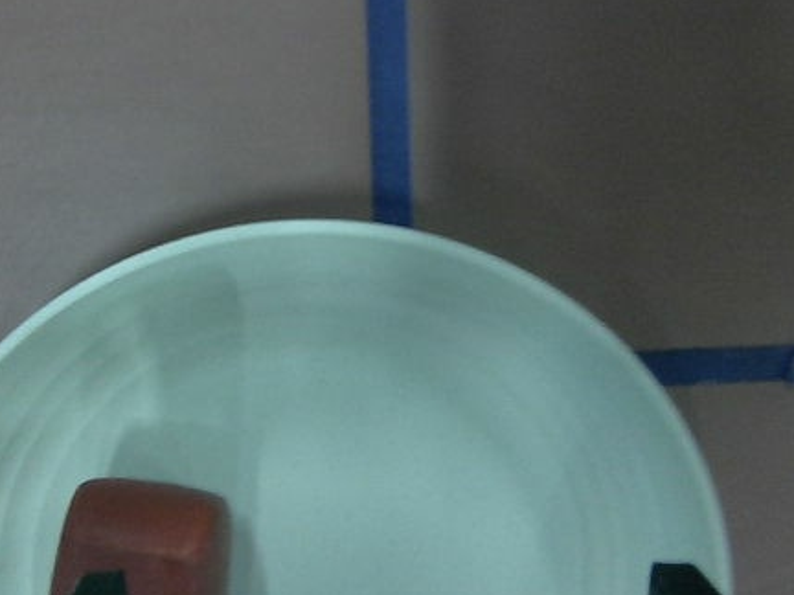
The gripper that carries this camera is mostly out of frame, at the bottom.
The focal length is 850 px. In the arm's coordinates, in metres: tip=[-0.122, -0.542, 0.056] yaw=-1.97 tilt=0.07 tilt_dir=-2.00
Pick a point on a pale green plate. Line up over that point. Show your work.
Pale green plate: pixel (454, 474)
Spot straight below the gripper: (350, 485)
Error right in the picture: about 0.026 m
Error up in the picture: about 0.002 m
Picture right, in the arm's axes = (cos(yaw), sin(yaw)) = (cos(-1.97), sin(-1.97)) = (-0.389, -0.921)
Picture up, in the arm's axes = (-sin(yaw), cos(yaw)) = (0.921, -0.389)
Move = error right * picture right + error up * picture up = 0.026 * (-0.389, -0.921) + 0.002 * (0.921, -0.389) = (-0.008, -0.025) m
Target = tip + move = (-0.122, -0.542) + (-0.008, -0.025) = (-0.130, -0.567) m
Distance to move = sqrt((-0.008)^2 + (-0.025)^2) = 0.026 m
Already lined up (within 0.02 m)? 0.026 >= 0.02, so no
